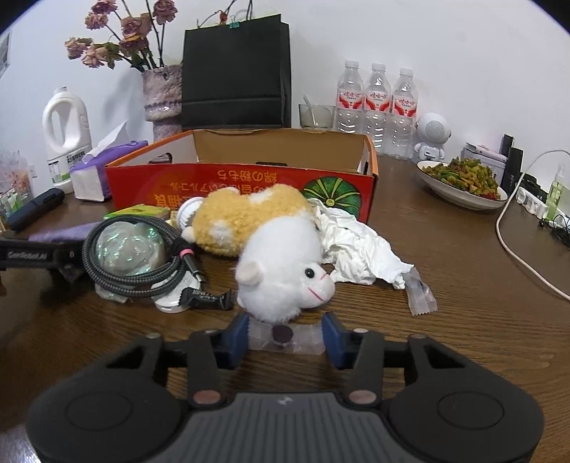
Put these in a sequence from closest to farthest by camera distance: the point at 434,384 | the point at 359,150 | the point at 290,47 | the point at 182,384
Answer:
the point at 434,384 → the point at 182,384 → the point at 359,150 → the point at 290,47

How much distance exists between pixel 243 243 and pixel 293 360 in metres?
0.10

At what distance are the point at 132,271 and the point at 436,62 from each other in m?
0.72

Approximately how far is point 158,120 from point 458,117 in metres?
0.78

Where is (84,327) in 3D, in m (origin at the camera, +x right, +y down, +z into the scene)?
(-0.161, 0.056, 0.161)

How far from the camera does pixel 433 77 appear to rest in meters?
0.46

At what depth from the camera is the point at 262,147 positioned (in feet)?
1.47

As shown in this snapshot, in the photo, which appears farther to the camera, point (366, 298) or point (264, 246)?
point (366, 298)

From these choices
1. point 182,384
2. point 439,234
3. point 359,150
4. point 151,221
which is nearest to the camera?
point 182,384

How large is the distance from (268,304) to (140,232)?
12.9cm

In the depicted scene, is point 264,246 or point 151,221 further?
point 151,221

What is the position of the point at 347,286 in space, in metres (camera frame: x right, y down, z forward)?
(0.049, 0.023, 0.208)

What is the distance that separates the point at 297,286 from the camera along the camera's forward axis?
6.25 inches

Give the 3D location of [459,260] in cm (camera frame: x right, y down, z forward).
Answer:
(18.2, 0.3, 23.7)

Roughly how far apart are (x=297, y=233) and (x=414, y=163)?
51.3cm

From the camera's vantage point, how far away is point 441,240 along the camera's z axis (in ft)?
0.88

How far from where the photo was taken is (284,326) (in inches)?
6.35

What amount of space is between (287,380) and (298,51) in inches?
27.07

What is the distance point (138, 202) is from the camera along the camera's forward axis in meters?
0.29

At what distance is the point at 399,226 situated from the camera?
29.2 centimetres

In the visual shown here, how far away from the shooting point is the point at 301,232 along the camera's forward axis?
183 millimetres

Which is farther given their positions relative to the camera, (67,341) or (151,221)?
(151,221)

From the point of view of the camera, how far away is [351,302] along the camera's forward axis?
0.634 ft
